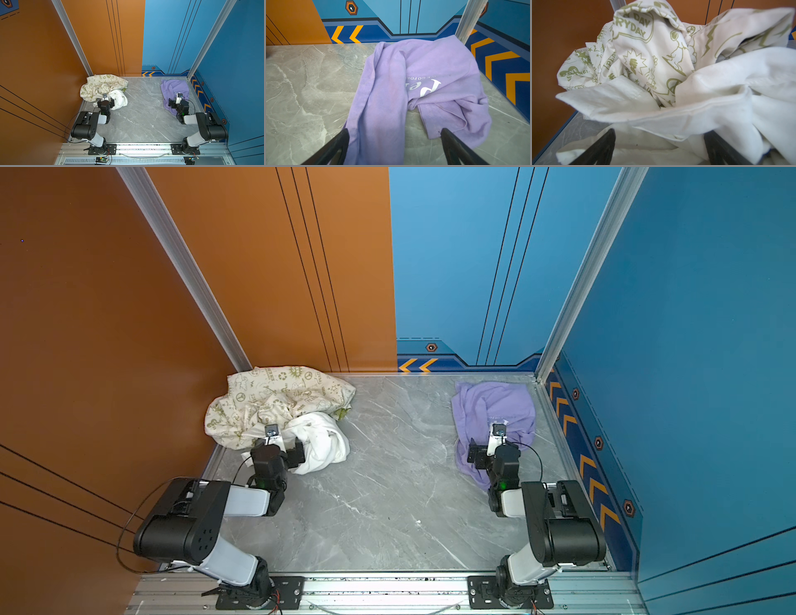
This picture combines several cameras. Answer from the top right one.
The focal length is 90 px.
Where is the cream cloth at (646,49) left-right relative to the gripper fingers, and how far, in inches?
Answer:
Left: 0.7 in
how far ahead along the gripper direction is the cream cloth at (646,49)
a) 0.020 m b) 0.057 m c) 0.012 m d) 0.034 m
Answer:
b) 0.057 m
